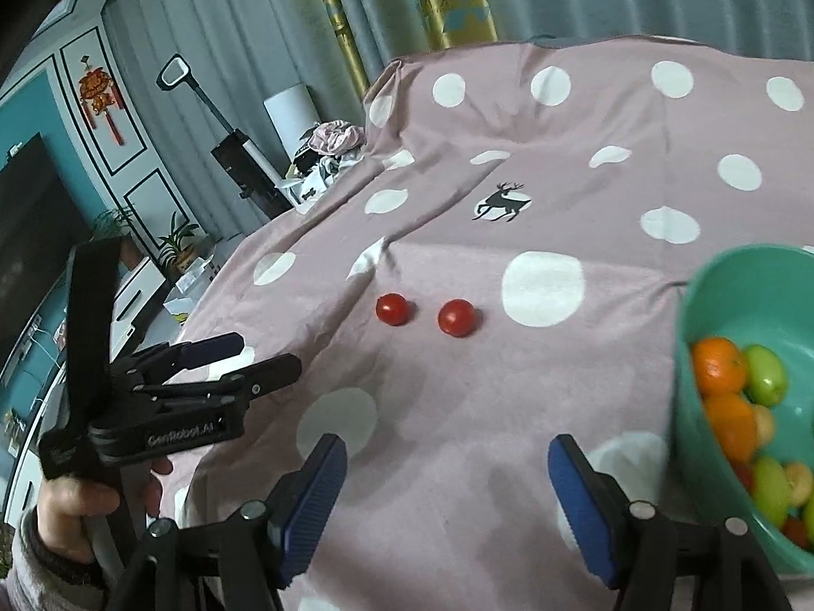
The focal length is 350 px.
<question>Which of the orange fruit near (720, 364) or the tomato near (456, 318) does not have the other one to its right, from the camera's view?
A: the orange fruit
B: the tomato</question>
<answer>A</answer>
<question>To widen the gap between the tomato near (456, 318) and the orange fruit near (720, 364) by moving only the tomato near (456, 318), should it be shoved right or left in the image?
A: left
B: right</question>
<answer>A</answer>
<question>In a camera frame with z pointing forward, is the z-offset from the tomato near (456, 318) to the orange fruit near (720, 364) negative or positive?
A: negative
B: positive</question>
<answer>A</answer>
